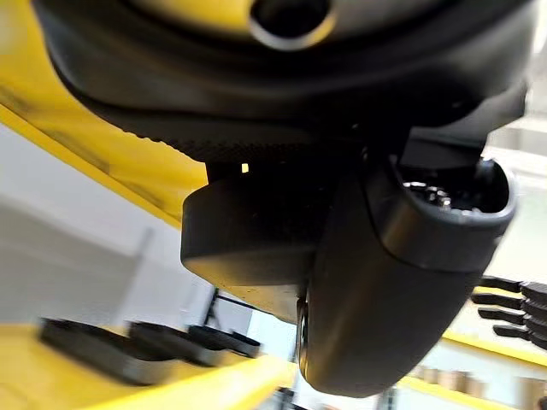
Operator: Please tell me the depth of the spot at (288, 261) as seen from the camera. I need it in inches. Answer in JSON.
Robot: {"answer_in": 3.6}
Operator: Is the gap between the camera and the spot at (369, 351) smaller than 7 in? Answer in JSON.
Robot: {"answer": true}
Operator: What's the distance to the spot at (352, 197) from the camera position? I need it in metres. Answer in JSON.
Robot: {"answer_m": 0.064}
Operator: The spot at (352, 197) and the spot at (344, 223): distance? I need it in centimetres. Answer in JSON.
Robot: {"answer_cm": 0.7}
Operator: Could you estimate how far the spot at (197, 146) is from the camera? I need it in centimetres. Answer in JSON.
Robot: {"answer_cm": 7.2}
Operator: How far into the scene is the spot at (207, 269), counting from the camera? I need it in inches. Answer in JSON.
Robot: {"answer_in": 4.3}
